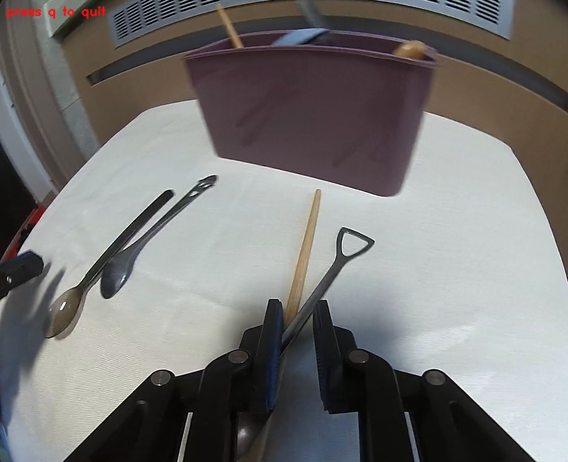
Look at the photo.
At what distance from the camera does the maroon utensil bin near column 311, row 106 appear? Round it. About 15 centimetres
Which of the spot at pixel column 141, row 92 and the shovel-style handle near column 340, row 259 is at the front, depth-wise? The shovel-style handle near column 340, row 259
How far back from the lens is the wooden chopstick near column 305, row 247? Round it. About 16 centimetres
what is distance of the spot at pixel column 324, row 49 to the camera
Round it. About 11 centimetres
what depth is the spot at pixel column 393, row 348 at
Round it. About 11 centimetres
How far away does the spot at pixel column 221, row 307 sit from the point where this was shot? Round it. About 14 centimetres
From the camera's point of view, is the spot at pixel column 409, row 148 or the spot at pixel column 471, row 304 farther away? The spot at pixel column 409, row 148
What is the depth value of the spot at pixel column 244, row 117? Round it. About 18 centimetres
